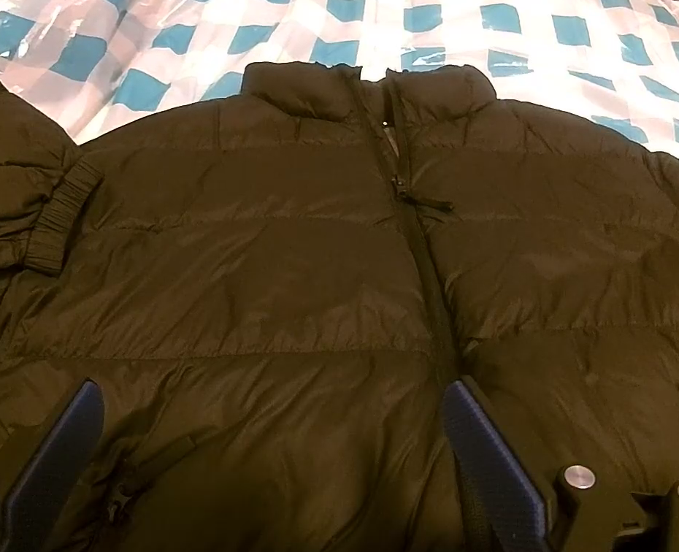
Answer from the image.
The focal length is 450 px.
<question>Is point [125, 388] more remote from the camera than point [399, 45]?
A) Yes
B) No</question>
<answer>B) No</answer>
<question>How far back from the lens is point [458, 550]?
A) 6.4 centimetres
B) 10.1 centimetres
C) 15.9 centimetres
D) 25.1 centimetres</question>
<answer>C) 15.9 centimetres</answer>
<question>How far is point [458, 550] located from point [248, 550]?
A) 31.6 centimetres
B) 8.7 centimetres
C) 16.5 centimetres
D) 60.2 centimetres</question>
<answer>B) 8.7 centimetres</answer>
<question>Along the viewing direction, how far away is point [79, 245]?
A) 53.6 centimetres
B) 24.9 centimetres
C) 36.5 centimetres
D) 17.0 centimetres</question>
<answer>B) 24.9 centimetres</answer>
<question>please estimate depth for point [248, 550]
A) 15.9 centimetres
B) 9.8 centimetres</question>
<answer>A) 15.9 centimetres</answer>
